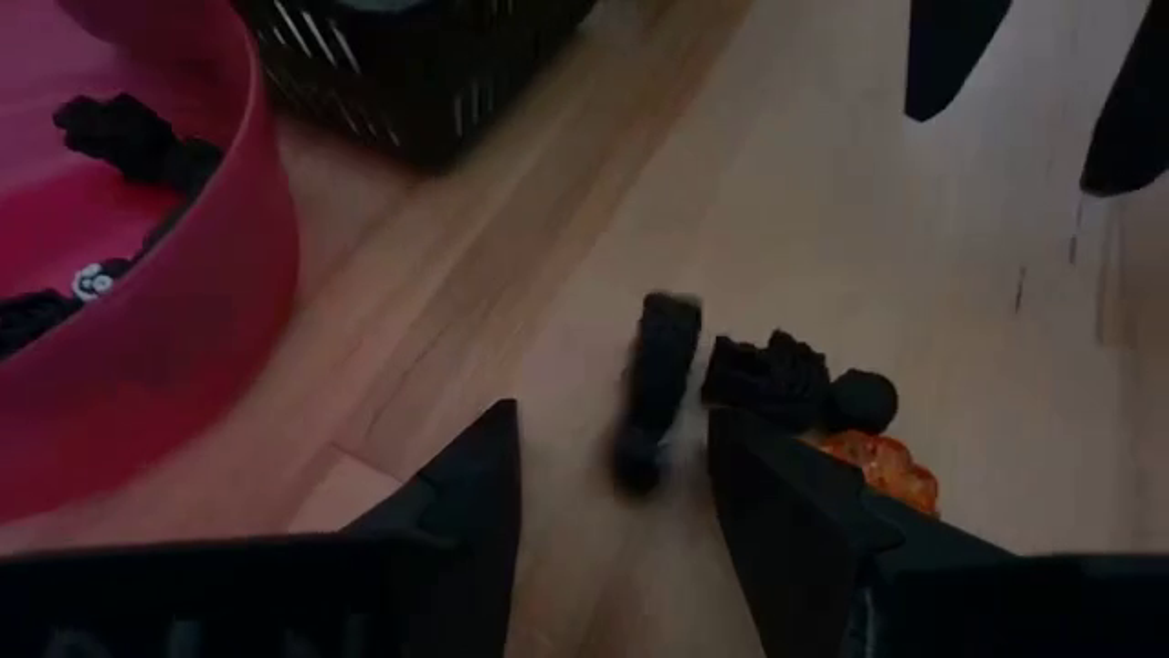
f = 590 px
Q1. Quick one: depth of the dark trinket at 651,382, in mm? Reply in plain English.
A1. Seen from the camera, the dark trinket at 651,382 lies at a depth of 107mm.

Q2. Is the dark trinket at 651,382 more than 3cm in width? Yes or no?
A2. no

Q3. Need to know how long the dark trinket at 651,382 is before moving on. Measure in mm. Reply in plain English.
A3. The longest measurement of the dark trinket at 651,382 is around 39mm.

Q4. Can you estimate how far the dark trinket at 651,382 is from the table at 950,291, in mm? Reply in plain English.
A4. The Euclidean distance from the table at 950,291 to the dark trinket at 651,382 measures 75mm.

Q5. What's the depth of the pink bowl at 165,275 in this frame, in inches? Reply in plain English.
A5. Seen from the camera, the pink bowl at 165,275 lies at a depth of 3.5in.

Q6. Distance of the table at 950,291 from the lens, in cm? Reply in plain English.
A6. In camera coordinates, the table at 950,291 has a depth of 13.1cm.

